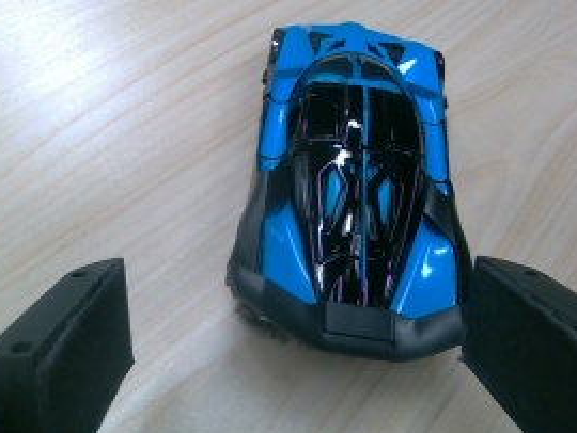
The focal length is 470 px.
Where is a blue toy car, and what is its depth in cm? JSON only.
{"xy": [351, 263], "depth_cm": 12.5}
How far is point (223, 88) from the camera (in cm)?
19.6
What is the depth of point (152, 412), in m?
0.13
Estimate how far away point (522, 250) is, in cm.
16.4
